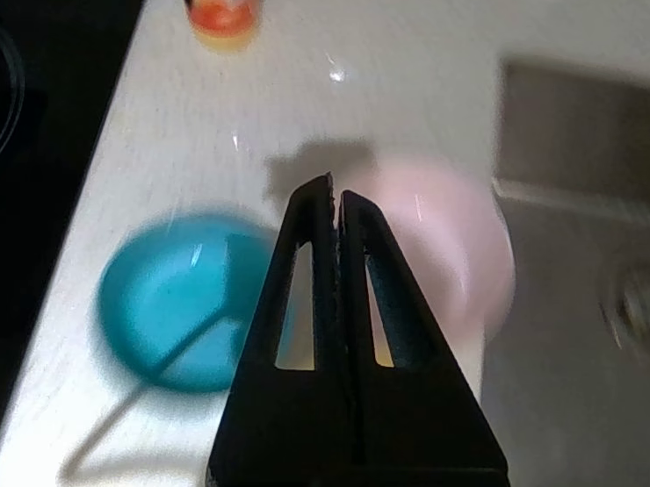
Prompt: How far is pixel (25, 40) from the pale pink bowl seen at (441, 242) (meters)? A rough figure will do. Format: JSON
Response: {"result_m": 0.33}

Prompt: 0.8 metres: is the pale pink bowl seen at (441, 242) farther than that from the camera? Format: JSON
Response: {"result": false}

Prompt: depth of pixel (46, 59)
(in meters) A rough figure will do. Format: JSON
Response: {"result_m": 0.39}

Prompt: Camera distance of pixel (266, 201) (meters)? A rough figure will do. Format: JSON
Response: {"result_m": 0.37}

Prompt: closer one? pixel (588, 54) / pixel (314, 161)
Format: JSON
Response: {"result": "pixel (314, 161)"}

